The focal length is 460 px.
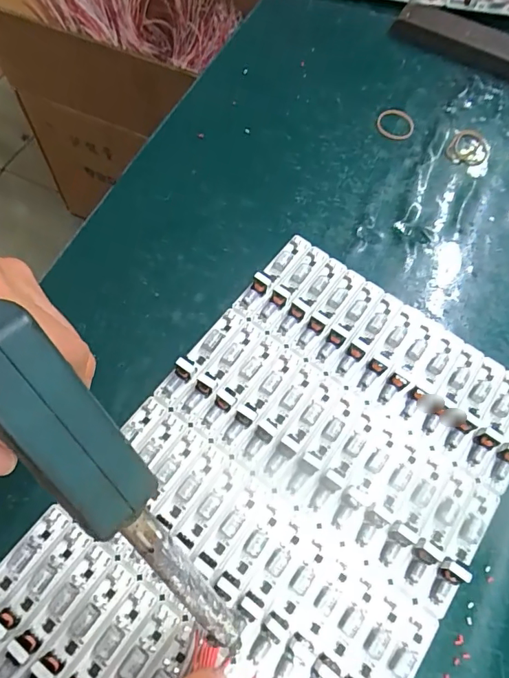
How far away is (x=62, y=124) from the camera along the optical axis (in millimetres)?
925

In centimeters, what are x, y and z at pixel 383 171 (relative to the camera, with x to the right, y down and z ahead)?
(9.9, -12.9, 35.4)

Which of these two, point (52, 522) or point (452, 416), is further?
point (452, 416)

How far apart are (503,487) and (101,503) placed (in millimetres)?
221

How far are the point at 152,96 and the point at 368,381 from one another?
2.191 ft

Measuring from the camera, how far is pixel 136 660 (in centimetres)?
21.4

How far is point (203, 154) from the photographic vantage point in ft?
1.17

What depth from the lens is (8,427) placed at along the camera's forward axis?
5.26 inches

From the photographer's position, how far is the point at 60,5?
0.94 metres

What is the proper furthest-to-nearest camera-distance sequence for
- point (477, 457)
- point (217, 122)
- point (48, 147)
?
point (48, 147) → point (217, 122) → point (477, 457)

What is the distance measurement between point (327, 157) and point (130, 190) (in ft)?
0.50

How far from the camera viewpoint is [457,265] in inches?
12.61

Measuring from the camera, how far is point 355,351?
0.930 feet

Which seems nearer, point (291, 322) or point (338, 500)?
point (338, 500)

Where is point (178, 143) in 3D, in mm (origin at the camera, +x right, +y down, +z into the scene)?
(-59, -153, 361)

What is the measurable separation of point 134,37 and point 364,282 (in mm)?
974

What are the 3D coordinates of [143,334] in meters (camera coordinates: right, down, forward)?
(-0.070, -0.003, 0.292)

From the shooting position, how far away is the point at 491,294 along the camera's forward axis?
12.37 inches

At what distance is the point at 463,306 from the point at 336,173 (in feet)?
0.45

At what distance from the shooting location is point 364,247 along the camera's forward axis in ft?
1.07

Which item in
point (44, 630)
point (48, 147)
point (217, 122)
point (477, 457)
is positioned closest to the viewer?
point (44, 630)

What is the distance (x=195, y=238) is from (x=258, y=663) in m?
0.25

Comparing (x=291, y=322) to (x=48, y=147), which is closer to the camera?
(x=291, y=322)
